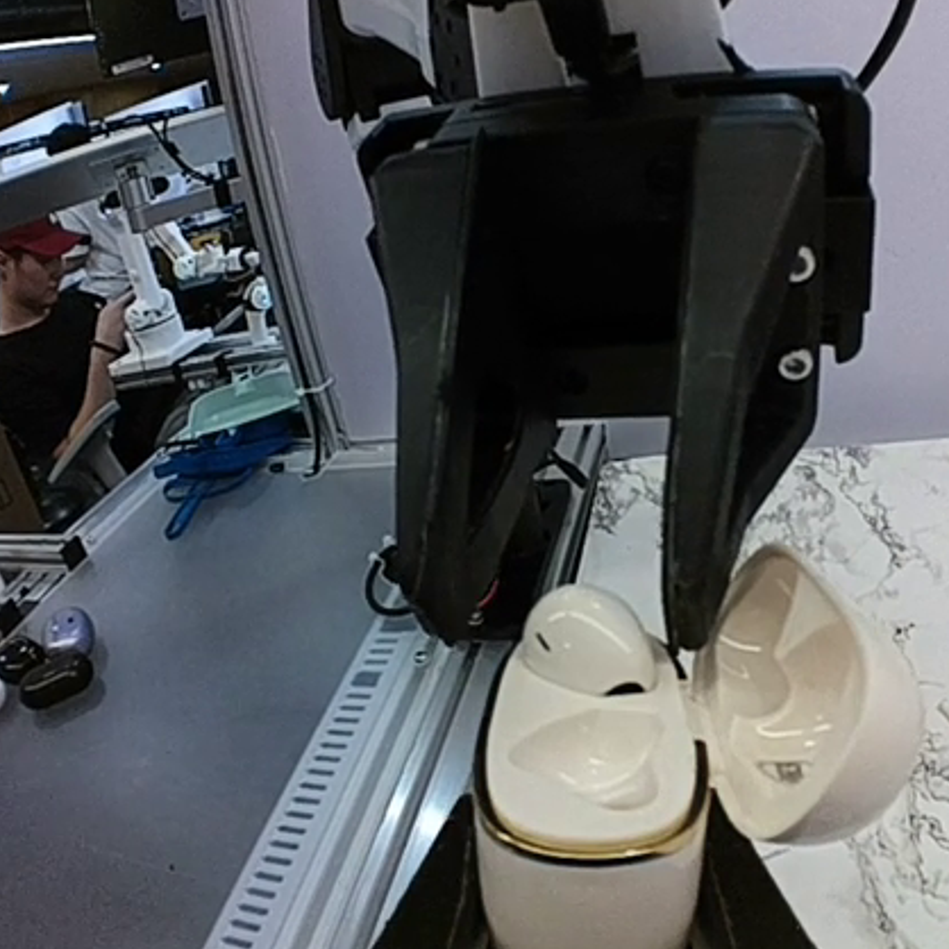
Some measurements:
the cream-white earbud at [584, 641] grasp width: 0.6 inches
